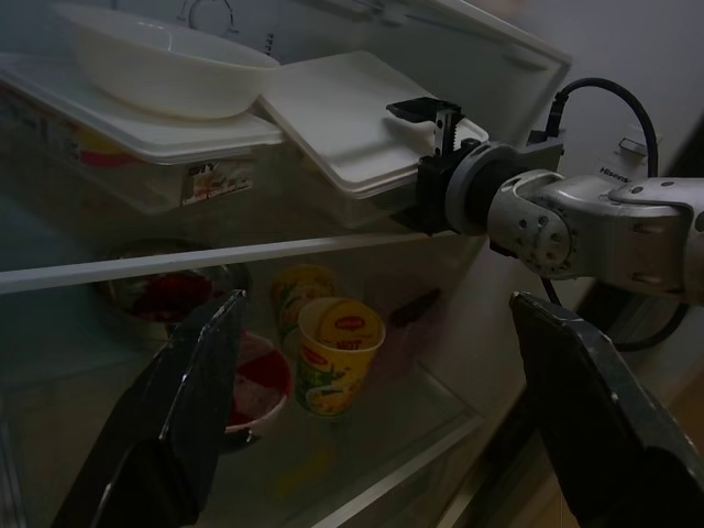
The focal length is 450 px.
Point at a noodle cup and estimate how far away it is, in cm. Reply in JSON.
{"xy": [338, 351], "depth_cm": 40.5}
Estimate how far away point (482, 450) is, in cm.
54.7
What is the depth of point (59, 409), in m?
0.38
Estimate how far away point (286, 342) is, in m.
0.46
